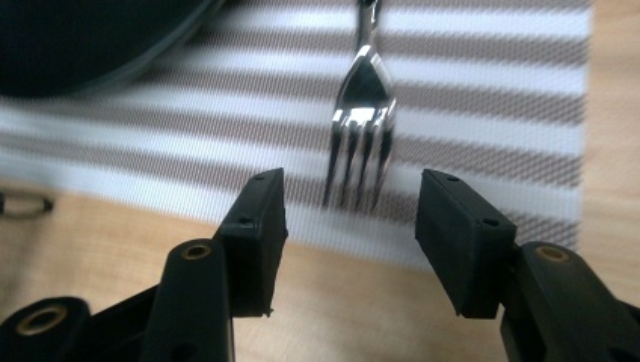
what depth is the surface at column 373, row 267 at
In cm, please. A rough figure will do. around 12 cm
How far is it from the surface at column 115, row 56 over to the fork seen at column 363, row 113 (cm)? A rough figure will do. around 12 cm
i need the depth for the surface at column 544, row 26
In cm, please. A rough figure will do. around 12 cm
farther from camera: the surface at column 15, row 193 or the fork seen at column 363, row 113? the surface at column 15, row 193
